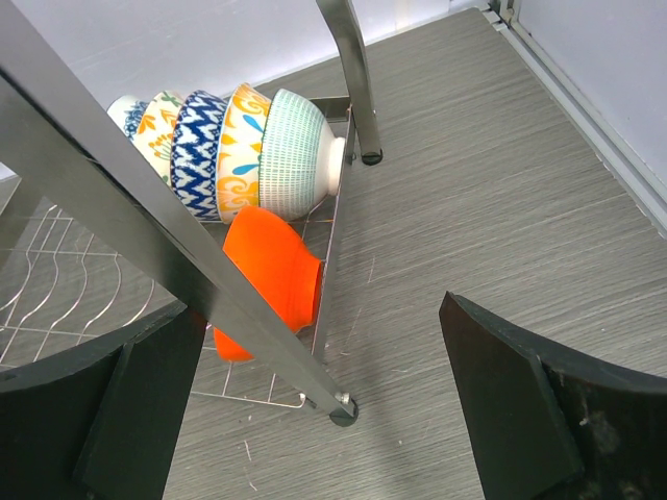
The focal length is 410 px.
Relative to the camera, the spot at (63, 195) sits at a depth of 8 cm.
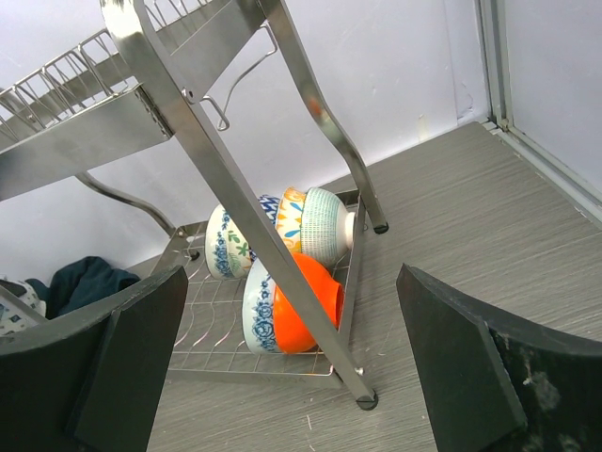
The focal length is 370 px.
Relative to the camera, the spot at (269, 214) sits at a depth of 47 cm.
